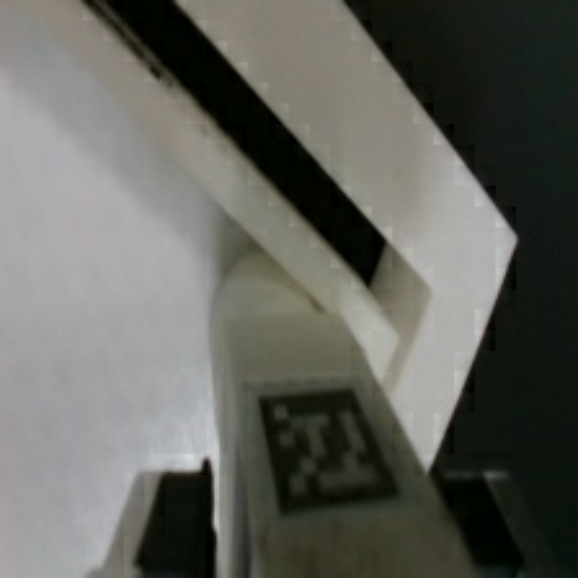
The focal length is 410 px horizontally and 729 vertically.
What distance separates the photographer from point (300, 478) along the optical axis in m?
0.060

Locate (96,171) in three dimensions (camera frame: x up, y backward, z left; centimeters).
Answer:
(1.7, -11.0, 5.3)

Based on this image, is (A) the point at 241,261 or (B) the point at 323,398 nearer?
(B) the point at 323,398

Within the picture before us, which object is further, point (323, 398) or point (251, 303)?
point (251, 303)

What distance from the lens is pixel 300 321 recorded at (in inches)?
3.58

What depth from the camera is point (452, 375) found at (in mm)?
119

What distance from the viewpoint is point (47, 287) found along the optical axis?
0.113 meters

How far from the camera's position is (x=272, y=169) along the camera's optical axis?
4.79 inches

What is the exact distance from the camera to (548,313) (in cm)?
15.8

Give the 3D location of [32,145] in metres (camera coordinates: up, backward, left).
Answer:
(0.020, -0.106, 0.067)

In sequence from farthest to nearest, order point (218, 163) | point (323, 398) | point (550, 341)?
point (550, 341) → point (218, 163) → point (323, 398)

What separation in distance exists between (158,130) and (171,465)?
0.216 feet

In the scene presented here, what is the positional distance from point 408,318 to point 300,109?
0.155 ft

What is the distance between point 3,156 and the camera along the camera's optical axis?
10.4cm

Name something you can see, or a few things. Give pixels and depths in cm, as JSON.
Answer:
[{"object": "leg", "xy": [316, 427], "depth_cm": 6.8}]

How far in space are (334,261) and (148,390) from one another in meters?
0.062

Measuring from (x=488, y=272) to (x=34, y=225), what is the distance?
12.4 cm

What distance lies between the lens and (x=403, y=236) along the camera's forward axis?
0.106 metres
